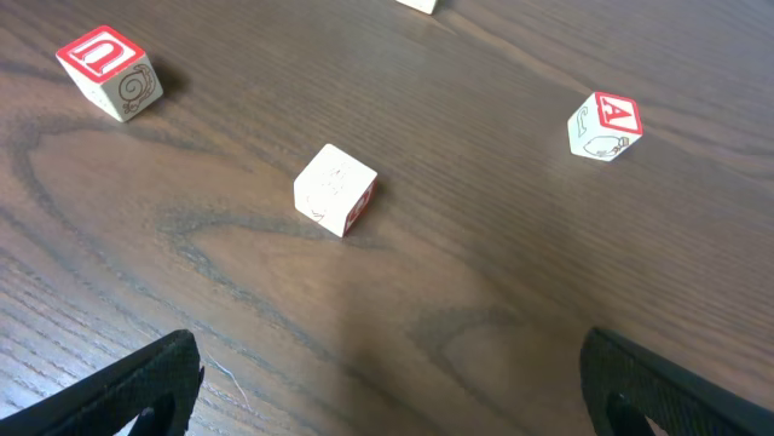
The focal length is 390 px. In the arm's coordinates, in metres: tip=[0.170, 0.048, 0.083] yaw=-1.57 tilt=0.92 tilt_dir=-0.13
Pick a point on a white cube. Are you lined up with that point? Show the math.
White cube: pixel (103, 59)
Spot straight below the gripper: (348, 387)
Offset right in the picture ≈ -0.134 m
Offset up in the picture ≈ 0.146 m
Picture right, in the arm's axes = (cos(yaw), sin(yaw)) = (cos(-1.57), sin(-1.57)) = (0.001, -1.000)
Picture up, in the arm's axes = (-sin(yaw), cos(yaw)) = (1.000, 0.001)
Move = offset right × picture right + offset up × picture up = -0.134 × (0.001, -1.000) + 0.146 × (1.000, 0.001) = (0.146, 0.134) m
Target = tip + move = (0.170, 0.048) + (0.146, 0.134) = (0.316, 0.182) m
Distance to move = √(0.146² + 0.134²) = 0.198 m
Lined up (within 0.02 m)? 0.198 ≥ 0.02, so no
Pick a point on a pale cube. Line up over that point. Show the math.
Pale cube: pixel (606, 125)
Spot straight below the gripper: (348, 387)
Offset right in the picture ≈ 0.148 m
Offset up in the picture ≈ 0.148 m
Picture right, in the arm's axes = (cos(yaw), sin(yaw)) = (cos(-1.57), sin(-1.57)) = (0.001, -1.000)
Picture up, in the arm's axes = (-sin(yaw), cos(yaw)) = (1.000, 0.001)
Move = offset right × picture right + offset up × picture up = 0.148 × (0.001, -1.000) + 0.148 × (1.000, 0.001) = (0.148, -0.148) m
Target = tip + move = (0.170, 0.048) + (0.148, -0.148) = (0.318, -0.100) m
Distance to move = √(0.148² + (-0.148)²) = 0.209 m
Lined up before moving (within 0.02 m)? 0.209 ≥ 0.02, so no
